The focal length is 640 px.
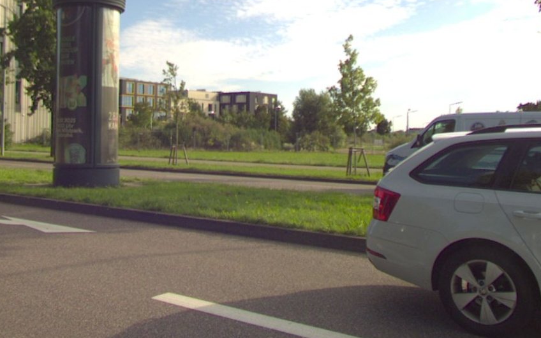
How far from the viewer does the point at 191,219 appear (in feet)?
30.6

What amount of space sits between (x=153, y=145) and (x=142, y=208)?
191 ft

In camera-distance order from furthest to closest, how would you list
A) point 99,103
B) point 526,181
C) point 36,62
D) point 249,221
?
point 36,62 → point 99,103 → point 249,221 → point 526,181

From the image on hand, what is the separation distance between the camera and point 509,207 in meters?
4.62

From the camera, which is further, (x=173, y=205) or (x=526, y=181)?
(x=173, y=205)

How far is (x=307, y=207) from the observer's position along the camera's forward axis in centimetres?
1031

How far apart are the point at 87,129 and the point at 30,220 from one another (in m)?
4.00

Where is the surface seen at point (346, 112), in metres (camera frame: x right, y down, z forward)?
(2.86, -2.15, 25.14)

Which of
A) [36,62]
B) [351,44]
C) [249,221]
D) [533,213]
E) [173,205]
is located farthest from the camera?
[36,62]

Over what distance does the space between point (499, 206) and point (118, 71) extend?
429 inches

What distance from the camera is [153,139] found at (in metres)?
69.4

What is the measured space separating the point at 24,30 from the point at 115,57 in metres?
23.3

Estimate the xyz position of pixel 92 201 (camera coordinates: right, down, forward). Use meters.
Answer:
(-3.12, 0.55, 10.83)

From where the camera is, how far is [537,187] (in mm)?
4695

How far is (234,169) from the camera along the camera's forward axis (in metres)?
30.3

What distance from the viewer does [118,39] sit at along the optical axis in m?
14.1

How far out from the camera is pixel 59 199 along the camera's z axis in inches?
449

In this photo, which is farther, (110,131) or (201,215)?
(110,131)

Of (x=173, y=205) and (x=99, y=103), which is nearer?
(x=173, y=205)

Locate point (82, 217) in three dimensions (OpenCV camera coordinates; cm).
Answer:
(-311, 78, 1026)

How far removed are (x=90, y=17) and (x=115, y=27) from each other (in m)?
0.68

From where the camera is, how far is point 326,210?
10.2 metres

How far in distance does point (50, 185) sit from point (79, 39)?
3.39m
